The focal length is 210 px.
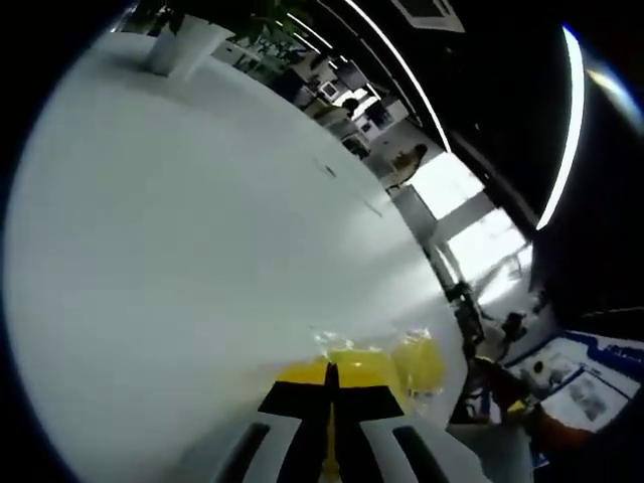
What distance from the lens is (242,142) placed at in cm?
25.3

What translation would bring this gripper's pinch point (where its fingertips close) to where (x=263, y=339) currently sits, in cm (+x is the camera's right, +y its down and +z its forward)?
(-4.6, 0.3, 1.2)

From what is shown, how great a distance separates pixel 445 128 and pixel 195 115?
18.761 feet

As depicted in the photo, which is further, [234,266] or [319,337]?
[319,337]

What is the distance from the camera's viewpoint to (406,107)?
486.4 centimetres

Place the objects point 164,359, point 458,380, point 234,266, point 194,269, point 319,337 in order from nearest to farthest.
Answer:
point 164,359
point 194,269
point 234,266
point 319,337
point 458,380

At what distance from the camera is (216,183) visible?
0.177 meters

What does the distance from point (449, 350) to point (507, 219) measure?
514.5 centimetres

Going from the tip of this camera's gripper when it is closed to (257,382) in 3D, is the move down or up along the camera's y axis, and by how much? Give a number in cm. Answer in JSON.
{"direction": "down", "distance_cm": 2.5}

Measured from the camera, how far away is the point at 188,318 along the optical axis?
0.336 feet

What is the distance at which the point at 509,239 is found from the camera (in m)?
3.642

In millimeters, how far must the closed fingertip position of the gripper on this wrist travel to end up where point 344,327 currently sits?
91

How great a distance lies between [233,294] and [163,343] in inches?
2.52

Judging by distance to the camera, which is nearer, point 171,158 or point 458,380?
point 171,158

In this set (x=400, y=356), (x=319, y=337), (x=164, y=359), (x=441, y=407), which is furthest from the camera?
(x=441, y=407)

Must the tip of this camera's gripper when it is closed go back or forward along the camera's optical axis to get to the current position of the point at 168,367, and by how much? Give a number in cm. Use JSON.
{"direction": "back", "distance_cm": 4.7}

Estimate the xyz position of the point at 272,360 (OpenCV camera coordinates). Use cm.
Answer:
(-4.2, 6.7, 13.2)

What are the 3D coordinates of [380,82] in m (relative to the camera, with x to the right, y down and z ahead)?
(1.460, -5.551, 4.660)

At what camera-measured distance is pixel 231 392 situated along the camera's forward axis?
0.319ft

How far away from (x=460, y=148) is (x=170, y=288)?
6026mm

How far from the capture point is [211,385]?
3.57 inches

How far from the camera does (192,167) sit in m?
0.159

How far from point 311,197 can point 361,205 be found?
0.239 m

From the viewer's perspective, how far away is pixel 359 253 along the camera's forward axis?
349 mm

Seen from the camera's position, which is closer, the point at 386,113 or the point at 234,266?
the point at 234,266

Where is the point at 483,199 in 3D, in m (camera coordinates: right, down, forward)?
(3.703, -1.557, 4.140)

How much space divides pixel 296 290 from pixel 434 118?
17.832 feet
